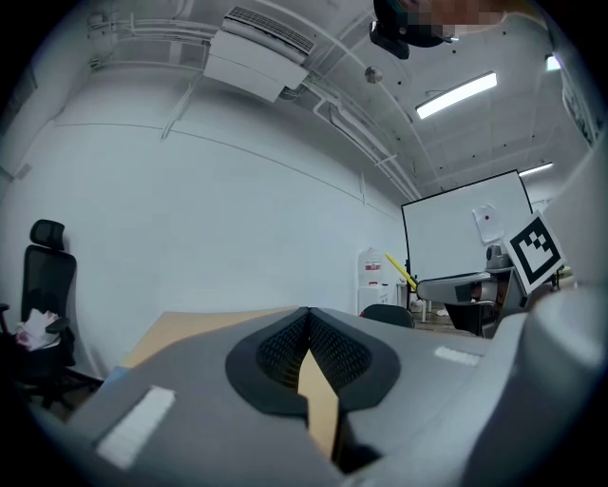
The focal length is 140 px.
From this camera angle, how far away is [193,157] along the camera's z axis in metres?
0.823

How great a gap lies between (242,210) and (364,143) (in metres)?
1.727

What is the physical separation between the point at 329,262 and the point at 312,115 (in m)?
2.111

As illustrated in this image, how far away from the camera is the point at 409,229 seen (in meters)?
1.169

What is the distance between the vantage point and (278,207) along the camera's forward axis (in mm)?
1202

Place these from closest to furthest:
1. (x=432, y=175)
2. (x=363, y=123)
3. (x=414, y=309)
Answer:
(x=363, y=123) < (x=414, y=309) < (x=432, y=175)

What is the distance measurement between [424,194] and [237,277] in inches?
208.69

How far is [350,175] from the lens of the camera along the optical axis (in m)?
1.966

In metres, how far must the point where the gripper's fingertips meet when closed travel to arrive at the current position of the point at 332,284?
1.410

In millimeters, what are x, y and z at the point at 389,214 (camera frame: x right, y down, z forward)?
(1645, -521, 2578)

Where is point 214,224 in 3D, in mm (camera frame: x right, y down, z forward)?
(-630, -116, 886)

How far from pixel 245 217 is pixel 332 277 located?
3.347 ft

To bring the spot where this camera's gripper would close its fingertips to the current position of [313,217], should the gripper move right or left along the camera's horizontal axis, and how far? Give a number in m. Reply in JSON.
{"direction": "right", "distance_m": 0.075}

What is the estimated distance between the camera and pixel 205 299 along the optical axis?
78.1cm

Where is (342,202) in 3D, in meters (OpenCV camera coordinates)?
(0.463, -0.488, 1.741)

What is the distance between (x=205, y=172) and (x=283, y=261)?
918 mm

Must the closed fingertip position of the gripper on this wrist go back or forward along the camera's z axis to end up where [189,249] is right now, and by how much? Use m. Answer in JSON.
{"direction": "forward", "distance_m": 0.662}

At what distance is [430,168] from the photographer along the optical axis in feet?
9.132

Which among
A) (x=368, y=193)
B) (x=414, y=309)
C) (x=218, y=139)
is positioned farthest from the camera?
(x=414, y=309)

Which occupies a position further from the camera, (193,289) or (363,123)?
(363,123)

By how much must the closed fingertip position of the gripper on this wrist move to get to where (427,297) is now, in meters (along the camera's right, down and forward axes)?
(0.144, 0.017, 0.029)

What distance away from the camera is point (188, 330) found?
1.574 ft

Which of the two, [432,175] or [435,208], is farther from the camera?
[432,175]

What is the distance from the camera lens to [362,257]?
172.0cm

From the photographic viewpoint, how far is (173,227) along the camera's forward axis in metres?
0.724

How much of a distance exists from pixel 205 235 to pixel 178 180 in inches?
17.74

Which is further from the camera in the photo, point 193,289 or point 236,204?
point 236,204
